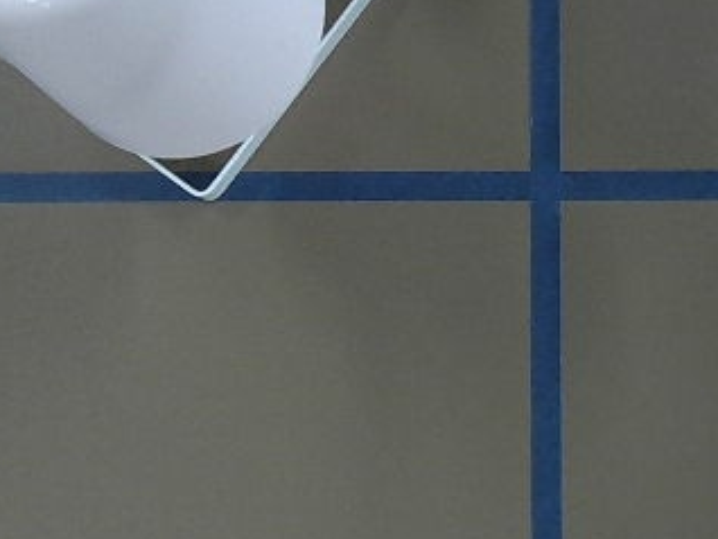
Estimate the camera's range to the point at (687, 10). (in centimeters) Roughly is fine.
34 centimeters
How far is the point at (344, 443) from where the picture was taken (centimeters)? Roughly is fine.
35 centimeters
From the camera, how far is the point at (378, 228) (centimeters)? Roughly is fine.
35 centimeters
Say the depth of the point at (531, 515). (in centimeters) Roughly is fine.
34 centimeters
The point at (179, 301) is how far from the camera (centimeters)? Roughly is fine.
35 centimeters
